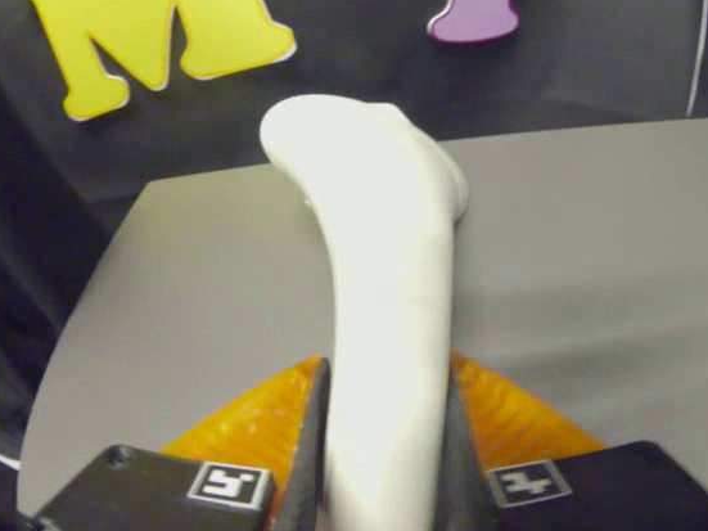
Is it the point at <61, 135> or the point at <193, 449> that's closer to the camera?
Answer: The point at <193, 449> is closer.
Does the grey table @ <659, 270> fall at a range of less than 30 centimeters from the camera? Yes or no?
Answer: Yes.
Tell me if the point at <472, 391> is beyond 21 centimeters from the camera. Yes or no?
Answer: No.
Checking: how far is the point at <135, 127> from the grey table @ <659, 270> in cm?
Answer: They're about 62.2 centimeters apart.
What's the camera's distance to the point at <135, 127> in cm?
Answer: About 51.3 centimeters.
